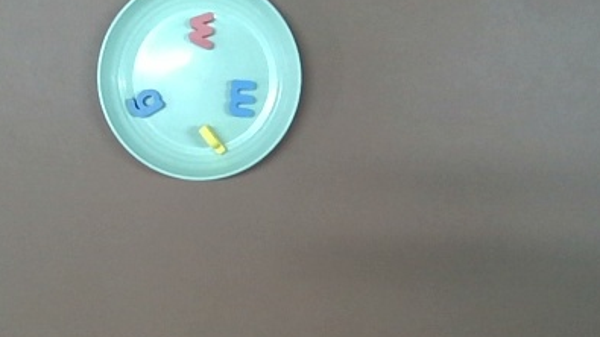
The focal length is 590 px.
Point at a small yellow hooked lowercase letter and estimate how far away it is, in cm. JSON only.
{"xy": [207, 132], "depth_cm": 59.2}
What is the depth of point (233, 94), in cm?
59.2
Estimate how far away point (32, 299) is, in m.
0.63
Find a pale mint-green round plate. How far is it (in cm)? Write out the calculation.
Position in the image: (199, 78)
Opposite edges: (97, 77), (301, 77)
Apparent size = 301 - 97 = 204 px
Physical size ≈ 20.0 cm
Distance from the camera = focal length · physical size / apparent size = 590 · 20.0 / 204 = 57.8 cm
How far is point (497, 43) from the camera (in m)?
0.59
